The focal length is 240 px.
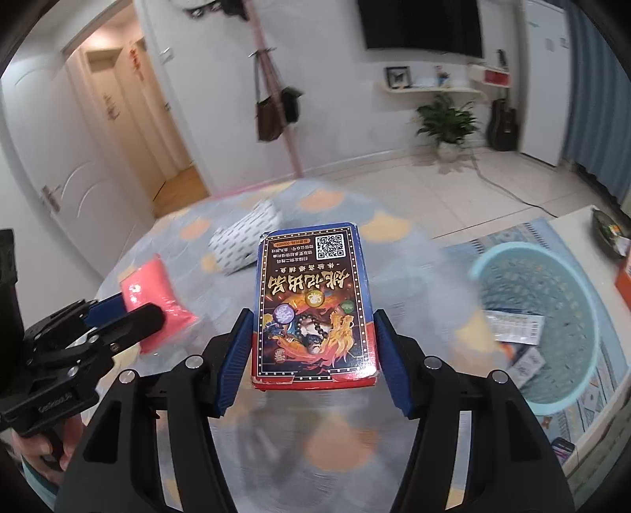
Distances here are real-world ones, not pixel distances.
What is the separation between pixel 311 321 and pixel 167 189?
10.148 feet

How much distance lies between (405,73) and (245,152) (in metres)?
1.29

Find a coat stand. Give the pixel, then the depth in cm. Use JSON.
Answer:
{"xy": [272, 87], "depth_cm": 107.4}

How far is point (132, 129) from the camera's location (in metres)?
1.99

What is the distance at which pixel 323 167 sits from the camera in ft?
5.73

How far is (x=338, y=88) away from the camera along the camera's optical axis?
133.6 centimetres

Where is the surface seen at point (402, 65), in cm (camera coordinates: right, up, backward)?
(60.7, 133.3, -122.7)

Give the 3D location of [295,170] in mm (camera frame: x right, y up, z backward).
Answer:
(-129, 570, -1535)

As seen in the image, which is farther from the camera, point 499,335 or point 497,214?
point 497,214

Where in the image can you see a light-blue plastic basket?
(580, 284)

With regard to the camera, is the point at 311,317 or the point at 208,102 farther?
the point at 208,102

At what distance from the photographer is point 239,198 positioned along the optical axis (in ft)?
1.16

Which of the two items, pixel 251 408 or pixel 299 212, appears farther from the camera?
pixel 299 212

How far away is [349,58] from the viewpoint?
1.19m

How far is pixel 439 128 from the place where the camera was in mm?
1409

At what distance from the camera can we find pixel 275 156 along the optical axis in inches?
63.52

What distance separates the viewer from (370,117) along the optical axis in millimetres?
1509

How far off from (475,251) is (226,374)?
725 mm

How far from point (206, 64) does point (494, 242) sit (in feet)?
5.74
